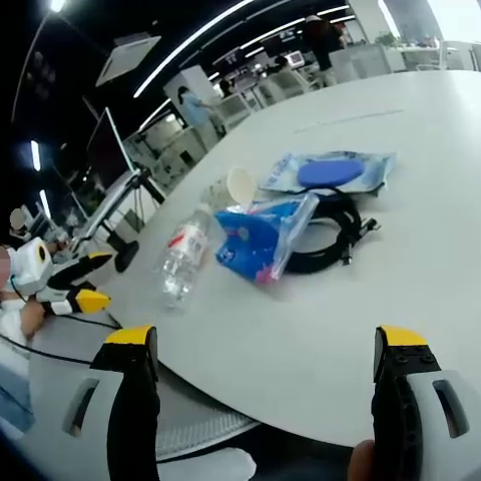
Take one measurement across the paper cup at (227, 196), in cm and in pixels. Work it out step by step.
True size ≈ 9.2 cm
Endpoints: (212, 209), (253, 177)
Size in pixels = √((253 - 212)² + (209 - 177)²) = 52 px
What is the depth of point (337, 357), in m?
0.14
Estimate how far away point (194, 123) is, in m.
3.28
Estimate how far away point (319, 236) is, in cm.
23.8
